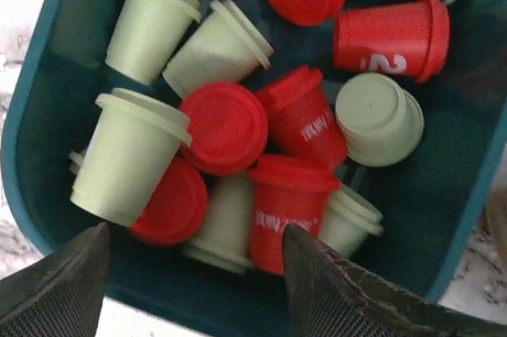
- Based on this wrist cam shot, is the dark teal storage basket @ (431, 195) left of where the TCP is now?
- no
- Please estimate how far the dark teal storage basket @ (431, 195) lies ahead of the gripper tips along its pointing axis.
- 0.023 metres
